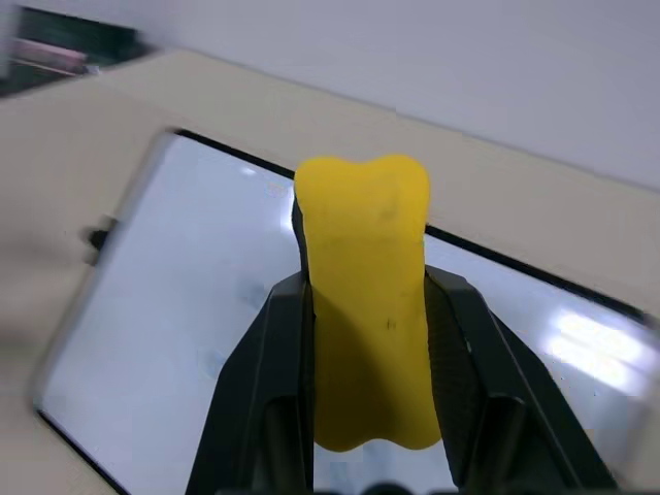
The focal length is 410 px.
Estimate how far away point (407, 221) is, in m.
0.093
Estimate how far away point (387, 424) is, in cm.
8.8
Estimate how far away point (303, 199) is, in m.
0.096
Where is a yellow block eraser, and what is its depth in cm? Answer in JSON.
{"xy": [367, 309], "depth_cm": 8.9}
